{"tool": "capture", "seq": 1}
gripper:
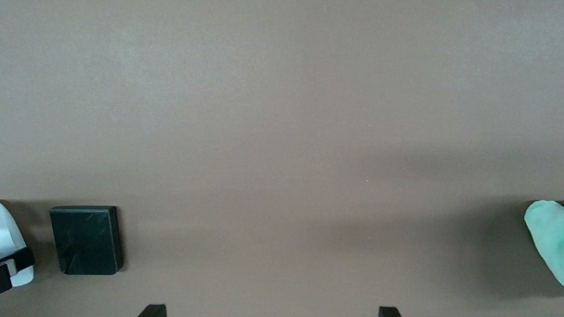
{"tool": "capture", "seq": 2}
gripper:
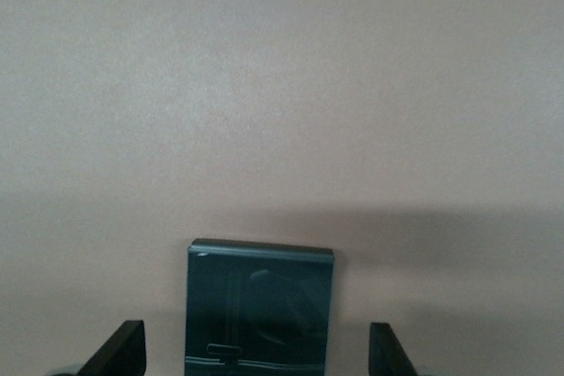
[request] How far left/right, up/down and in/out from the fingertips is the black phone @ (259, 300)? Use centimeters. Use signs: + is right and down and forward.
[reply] -0.2, -0.4, 2.6
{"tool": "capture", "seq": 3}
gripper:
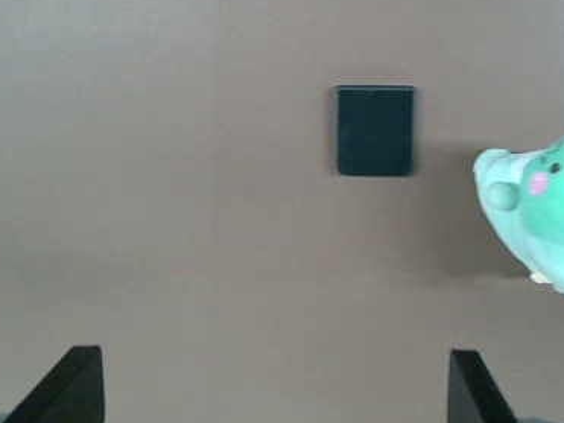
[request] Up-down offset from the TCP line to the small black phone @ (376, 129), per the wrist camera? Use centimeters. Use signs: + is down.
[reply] -3.2
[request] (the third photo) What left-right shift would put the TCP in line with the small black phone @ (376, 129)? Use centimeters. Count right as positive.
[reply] 6.8
